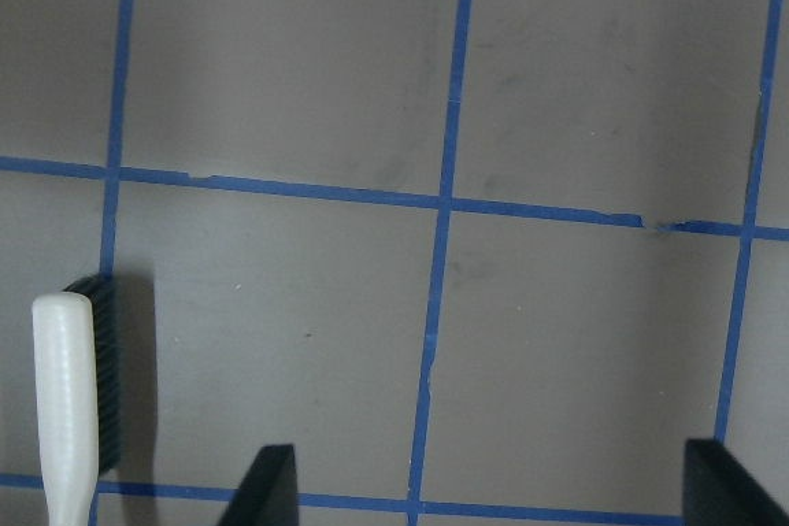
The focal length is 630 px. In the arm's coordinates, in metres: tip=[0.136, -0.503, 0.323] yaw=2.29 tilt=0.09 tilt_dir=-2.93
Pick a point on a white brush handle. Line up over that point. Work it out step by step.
White brush handle: pixel (62, 315)
Spot straight below the gripper: (439, 299)
Error right in the image ≈ -0.249 m
Error up in the image ≈ 0.000 m
Image right, in the arm's axes = (cos(yaw), sin(yaw)) = (cos(2.29), sin(2.29)) = (-0.659, 0.752)
Image up, in the arm's axes = (-sin(yaw), cos(yaw)) = (-0.752, -0.659)
Move = error right × image right + error up × image up = -0.249 × (-0.659, 0.752) + 0.000 × (-0.752, -0.659) = (0.164, -0.187) m
New position = tip + move = (0.136, -0.503) + (0.164, -0.187) = (0.300, -0.690) m
Distance to move = √(0.164² + (-0.187)²) = 0.249 m
Lined up before moving (within 0.02 m)? 0.249 ≥ 0.02, so no
